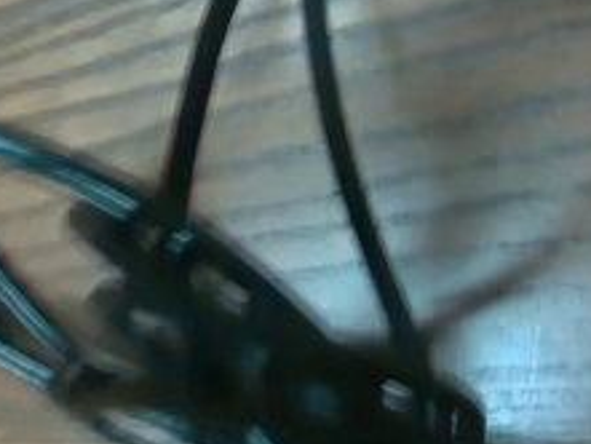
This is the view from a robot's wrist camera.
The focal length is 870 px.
10 centimetres — is the surface at (330, 378) closer than that to the camera?
(A) No
(B) Yes
Answer: (A) No
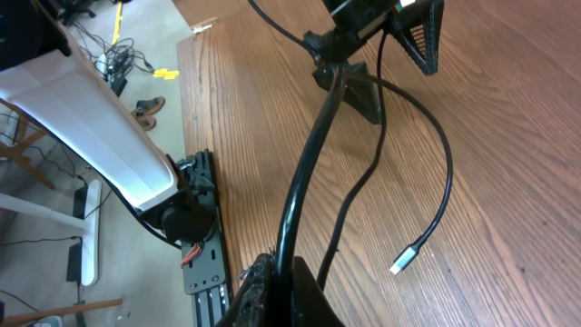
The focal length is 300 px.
20 centimetres — is the surface at (503, 14) closer than that to the camera?
(A) No
(B) Yes
Answer: (A) No
